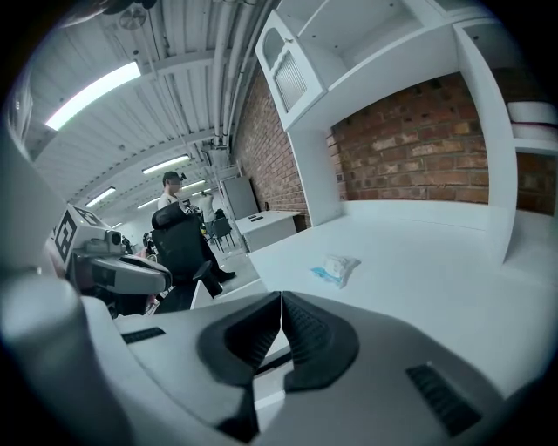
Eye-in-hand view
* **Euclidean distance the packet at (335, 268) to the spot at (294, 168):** 1.10 m
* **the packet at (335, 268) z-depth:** 0.28 m
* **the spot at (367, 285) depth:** 0.23 m
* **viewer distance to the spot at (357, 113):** 0.48 m
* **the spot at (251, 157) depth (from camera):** 2.13 m
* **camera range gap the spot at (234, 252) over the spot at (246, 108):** 1.26 m
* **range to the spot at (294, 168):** 1.17 m
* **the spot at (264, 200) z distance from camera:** 2.31 m
